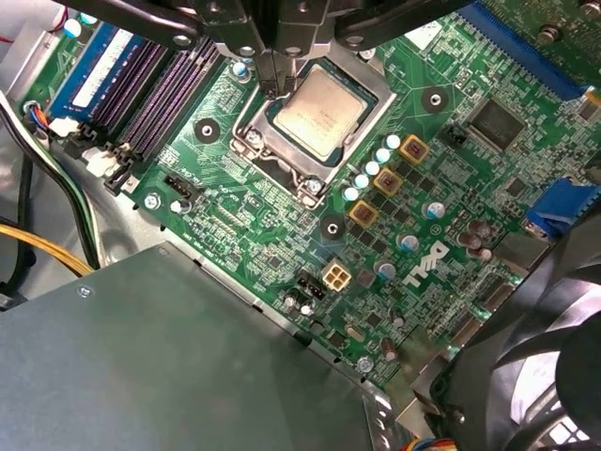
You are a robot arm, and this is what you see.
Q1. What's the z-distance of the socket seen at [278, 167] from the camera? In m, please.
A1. I'd say 0.175 metres.

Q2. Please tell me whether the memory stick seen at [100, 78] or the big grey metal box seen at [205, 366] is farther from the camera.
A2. Looks like the memory stick.

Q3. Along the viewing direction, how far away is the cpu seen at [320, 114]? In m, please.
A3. It's 0.167 metres away.

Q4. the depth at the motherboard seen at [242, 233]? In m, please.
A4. Around 0.182 metres.

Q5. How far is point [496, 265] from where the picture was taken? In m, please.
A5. The camera is 0.178 metres from point [496, 265].

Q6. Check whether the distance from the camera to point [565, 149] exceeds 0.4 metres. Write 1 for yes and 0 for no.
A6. 0

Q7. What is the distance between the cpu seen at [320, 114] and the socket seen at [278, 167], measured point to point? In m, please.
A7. About 0.031 metres.

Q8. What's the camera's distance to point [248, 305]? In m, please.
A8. About 0.192 metres from the camera.

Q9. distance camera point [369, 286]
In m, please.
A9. 0.177 metres.

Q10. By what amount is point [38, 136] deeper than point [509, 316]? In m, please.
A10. 0.053 metres.

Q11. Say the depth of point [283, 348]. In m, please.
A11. 0.178 metres from the camera.

